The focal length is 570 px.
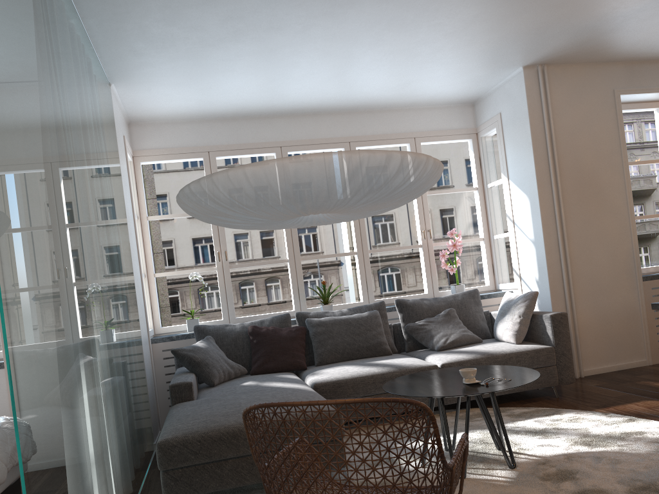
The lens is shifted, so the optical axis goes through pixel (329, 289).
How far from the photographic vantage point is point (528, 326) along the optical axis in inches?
180

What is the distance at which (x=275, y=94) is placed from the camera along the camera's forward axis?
495cm

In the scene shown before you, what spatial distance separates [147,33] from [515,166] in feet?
11.2

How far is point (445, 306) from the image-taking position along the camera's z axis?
5.13 m

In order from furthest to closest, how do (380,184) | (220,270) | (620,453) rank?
(220,270), (620,453), (380,184)

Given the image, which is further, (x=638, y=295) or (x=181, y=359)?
(x=638, y=295)

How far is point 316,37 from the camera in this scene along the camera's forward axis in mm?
3935

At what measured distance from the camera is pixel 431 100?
222 inches

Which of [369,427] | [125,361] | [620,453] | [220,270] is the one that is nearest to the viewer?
[620,453]

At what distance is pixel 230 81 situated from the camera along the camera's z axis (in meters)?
4.53

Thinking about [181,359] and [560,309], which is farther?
[560,309]

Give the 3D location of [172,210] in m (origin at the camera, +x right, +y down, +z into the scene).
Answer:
(-16.92, -8.58, 61.19)

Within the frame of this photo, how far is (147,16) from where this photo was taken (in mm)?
3373

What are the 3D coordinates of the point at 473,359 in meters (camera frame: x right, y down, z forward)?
(1.07, 0.52, 4.25)

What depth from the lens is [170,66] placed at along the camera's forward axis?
412 centimetres

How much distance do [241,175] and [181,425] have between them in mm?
1386

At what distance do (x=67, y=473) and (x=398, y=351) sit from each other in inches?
140

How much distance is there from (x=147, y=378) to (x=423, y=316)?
2375 millimetres

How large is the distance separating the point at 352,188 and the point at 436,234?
52946mm

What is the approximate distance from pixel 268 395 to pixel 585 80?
4.05 metres

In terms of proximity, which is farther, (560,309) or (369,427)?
(560,309)

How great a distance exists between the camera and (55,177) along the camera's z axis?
2246 millimetres

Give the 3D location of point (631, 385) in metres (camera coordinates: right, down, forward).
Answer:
(2.39, 0.76, 4.51)
